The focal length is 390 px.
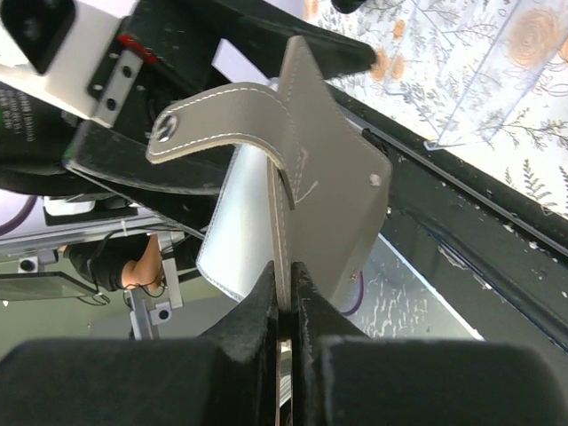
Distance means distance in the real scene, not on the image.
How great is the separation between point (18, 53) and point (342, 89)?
18.98 inches

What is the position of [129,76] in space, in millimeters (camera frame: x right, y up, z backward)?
(-80, 70, -199)

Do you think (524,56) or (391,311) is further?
(391,311)

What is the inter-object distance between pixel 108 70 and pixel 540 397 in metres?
0.22

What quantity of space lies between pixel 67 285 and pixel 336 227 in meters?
0.88

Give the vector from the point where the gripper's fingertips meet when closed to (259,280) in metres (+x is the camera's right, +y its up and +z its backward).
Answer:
(-0.009, 0.000, 0.033)

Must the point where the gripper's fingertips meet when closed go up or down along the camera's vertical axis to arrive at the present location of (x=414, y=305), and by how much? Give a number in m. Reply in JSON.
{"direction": "down", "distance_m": 0.098}

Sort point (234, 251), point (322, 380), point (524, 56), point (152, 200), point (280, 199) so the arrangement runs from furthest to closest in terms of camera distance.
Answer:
point (524, 56), point (152, 200), point (234, 251), point (280, 199), point (322, 380)

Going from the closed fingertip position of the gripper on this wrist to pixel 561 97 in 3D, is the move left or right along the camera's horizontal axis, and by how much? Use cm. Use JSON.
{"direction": "right", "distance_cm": 20.0}

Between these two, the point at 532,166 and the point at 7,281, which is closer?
the point at 532,166

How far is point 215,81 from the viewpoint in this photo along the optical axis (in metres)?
0.23

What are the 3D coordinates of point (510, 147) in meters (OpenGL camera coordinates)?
(0.192, 0.055, -0.320)

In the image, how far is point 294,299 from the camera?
0.10m

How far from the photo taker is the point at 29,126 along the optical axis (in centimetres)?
21.7

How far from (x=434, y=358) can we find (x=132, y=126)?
0.20 metres

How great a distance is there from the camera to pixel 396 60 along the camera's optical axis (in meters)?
0.45

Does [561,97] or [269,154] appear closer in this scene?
[269,154]

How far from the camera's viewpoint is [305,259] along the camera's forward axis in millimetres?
165

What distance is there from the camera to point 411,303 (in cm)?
48.9

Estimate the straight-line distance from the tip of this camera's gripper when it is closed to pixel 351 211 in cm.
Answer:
5.1

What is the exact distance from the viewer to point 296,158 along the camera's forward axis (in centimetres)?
15.0

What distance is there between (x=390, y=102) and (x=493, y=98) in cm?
15.6

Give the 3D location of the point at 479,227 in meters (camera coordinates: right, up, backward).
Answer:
(0.188, -0.014, -0.365)

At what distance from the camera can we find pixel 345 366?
0.03 meters

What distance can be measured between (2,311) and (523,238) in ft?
10.95

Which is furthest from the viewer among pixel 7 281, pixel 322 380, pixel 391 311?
pixel 7 281

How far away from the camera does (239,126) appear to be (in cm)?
12.0
